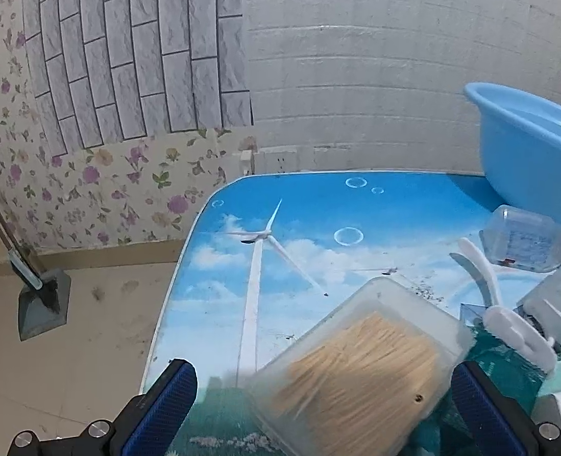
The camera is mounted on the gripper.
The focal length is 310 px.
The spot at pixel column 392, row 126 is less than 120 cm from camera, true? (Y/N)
Y
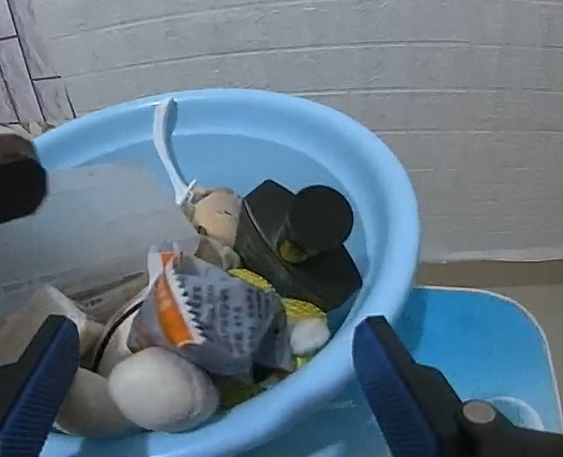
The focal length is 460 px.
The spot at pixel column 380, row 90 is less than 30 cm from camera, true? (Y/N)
N
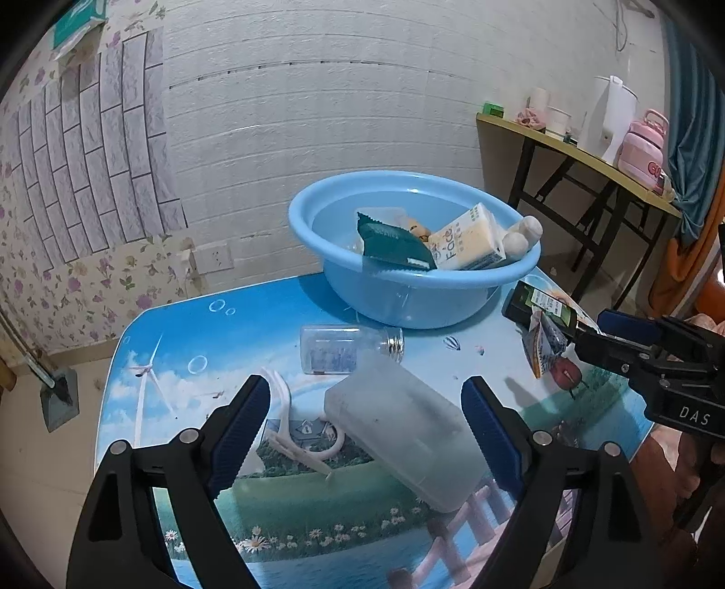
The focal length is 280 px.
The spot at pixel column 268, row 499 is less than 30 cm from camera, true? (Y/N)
Y
